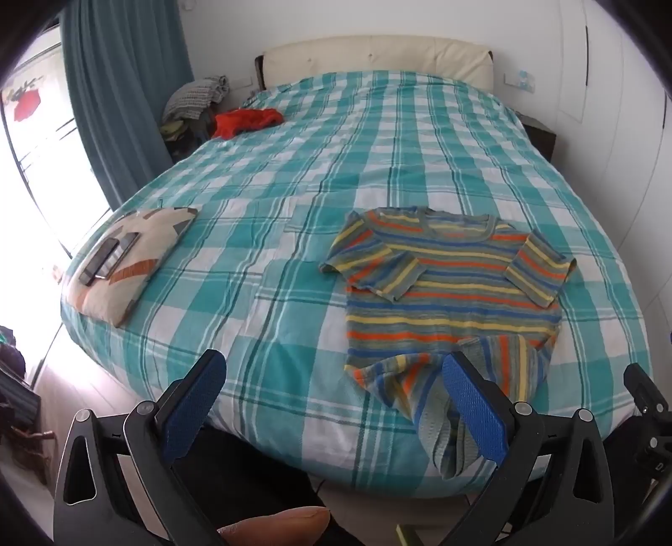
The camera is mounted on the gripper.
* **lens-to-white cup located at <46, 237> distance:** Not found.
* **pixel of the patterned cushion:** <139, 261>
* **the bed located at <294, 177> z-depth:** 70cm.
* **farther from camera (point <310, 93> vs point <377, 128>):** Point <310, 93>.
* **point <344, 80> distance from lens:** 130cm.
* **striped sweater pixel:** <445, 277>
